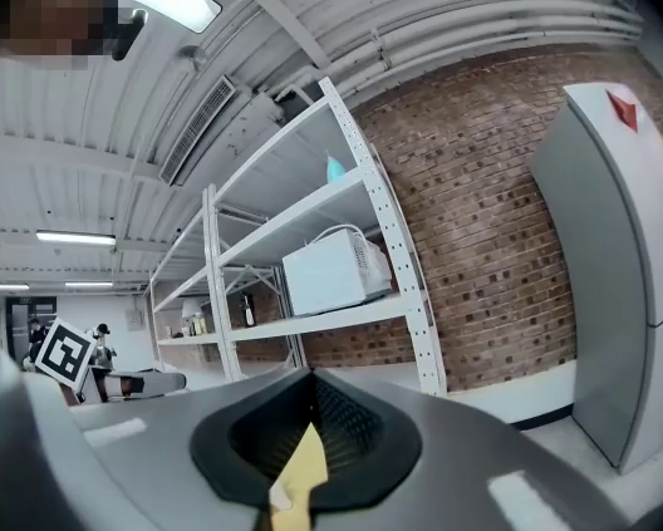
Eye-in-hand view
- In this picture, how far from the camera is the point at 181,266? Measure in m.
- 1.78 m
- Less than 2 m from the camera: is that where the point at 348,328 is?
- Yep
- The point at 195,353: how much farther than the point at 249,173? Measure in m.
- 1.16 m
